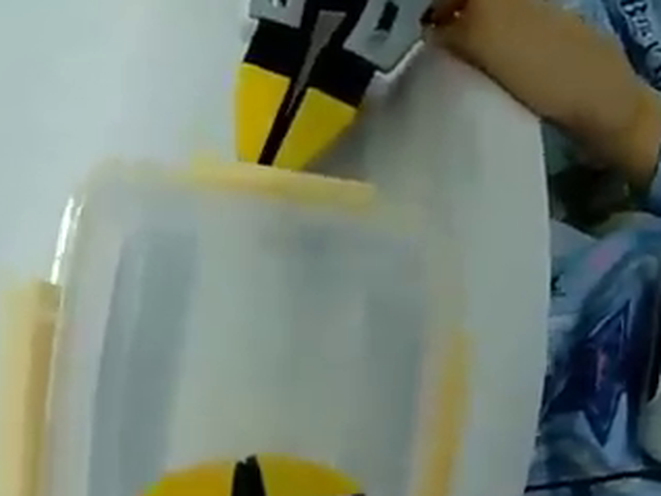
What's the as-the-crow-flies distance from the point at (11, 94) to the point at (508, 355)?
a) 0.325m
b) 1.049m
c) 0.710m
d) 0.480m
a)
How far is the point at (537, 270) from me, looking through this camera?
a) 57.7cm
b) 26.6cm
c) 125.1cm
b)
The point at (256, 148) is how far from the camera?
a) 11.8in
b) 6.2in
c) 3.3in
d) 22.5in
b)
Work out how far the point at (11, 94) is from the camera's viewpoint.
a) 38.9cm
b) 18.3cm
b)
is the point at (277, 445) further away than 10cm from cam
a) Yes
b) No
a)
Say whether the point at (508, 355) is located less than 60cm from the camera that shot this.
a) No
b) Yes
b)
